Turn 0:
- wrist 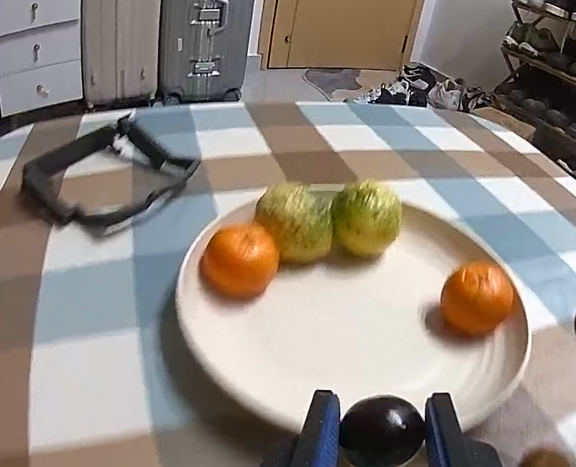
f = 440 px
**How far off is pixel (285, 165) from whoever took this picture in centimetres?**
It's 39.7 centimetres away.

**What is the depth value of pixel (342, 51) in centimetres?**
Around 235.0 centimetres.

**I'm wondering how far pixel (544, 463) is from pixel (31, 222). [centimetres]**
I'd say 36.7 centimetres.

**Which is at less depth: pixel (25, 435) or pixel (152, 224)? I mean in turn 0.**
Pixel (25, 435), by the look of it.

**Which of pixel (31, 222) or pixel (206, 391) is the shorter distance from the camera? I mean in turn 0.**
Pixel (206, 391) is nearer.

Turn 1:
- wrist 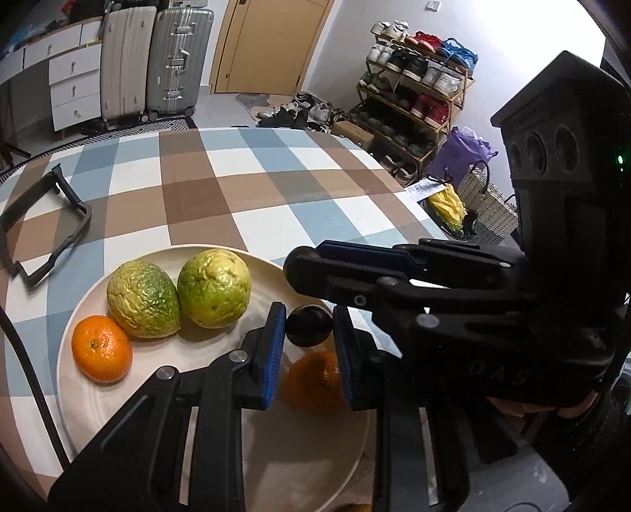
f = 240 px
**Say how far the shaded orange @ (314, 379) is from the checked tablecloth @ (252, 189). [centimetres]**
Looks like 20.9 centimetres.

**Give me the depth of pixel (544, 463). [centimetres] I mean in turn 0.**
The depth is 14.9 centimetres.

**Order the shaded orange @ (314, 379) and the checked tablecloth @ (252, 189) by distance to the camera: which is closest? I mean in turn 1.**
Pretty sure it's the shaded orange.

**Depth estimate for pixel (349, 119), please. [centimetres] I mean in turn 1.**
151.2 centimetres from the camera.

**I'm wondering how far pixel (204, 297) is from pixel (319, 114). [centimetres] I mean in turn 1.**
About 187.8 centimetres.

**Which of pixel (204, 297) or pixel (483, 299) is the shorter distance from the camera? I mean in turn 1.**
Pixel (483, 299) is in front.

